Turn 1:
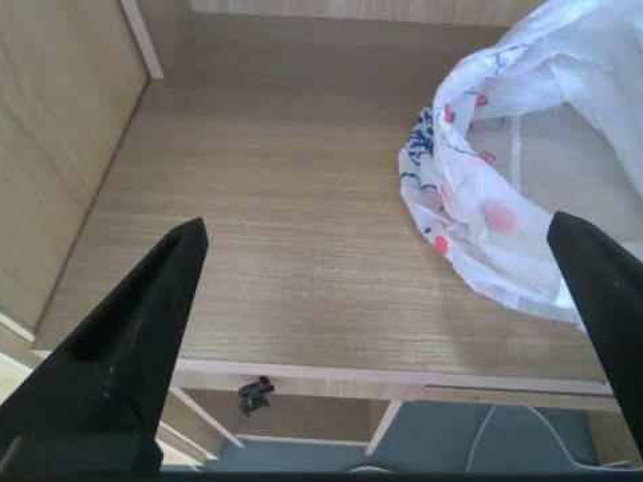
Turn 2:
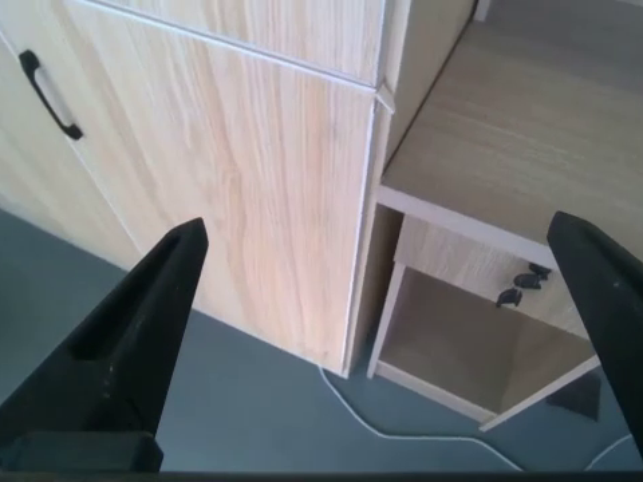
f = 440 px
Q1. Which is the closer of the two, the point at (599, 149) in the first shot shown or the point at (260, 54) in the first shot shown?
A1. point at (599, 149) in the first shot shown

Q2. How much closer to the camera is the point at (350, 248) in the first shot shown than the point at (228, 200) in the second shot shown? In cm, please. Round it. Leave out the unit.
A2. 15

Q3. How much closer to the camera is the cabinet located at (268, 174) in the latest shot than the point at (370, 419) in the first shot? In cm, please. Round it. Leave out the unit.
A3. 35

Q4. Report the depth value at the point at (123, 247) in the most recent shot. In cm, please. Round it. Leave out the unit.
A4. 91

